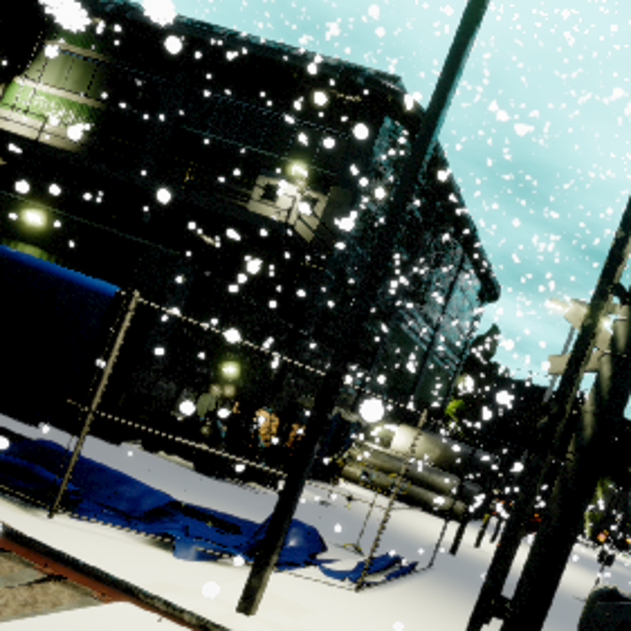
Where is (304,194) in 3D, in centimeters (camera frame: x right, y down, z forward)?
(-12, -422, 2901)

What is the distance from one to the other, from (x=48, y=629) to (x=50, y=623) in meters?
0.16

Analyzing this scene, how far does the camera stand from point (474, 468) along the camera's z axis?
1434 inches

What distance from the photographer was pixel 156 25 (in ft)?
102

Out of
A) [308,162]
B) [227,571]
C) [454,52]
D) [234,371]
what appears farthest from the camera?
[308,162]

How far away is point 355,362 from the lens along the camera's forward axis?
33.3 metres

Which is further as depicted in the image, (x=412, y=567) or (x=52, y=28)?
(x=52, y=28)

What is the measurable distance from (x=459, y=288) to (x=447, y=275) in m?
2.73

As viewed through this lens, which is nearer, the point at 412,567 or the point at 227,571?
the point at 227,571

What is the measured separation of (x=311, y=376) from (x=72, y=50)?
1634 cm

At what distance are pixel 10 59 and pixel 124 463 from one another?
2389 centimetres

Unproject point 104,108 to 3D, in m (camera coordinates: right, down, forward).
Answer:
(-7.81, -7.64, 33.29)

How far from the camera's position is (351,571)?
11937 mm

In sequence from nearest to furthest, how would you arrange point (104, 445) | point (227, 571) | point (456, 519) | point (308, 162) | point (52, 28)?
1. point (227, 571)
2. point (104, 445)
3. point (308, 162)
4. point (456, 519)
5. point (52, 28)

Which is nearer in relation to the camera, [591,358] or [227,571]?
[591,358]

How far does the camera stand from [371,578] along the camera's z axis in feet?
40.2

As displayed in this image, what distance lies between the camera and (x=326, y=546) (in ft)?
45.7

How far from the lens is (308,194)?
2641 centimetres

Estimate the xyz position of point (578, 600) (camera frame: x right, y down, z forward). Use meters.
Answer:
(7.37, 8.05, 18.35)

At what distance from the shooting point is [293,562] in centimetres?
1162

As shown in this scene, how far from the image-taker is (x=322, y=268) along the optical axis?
27.8 m

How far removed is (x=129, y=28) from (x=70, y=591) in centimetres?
2794

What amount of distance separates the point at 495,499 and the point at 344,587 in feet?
120
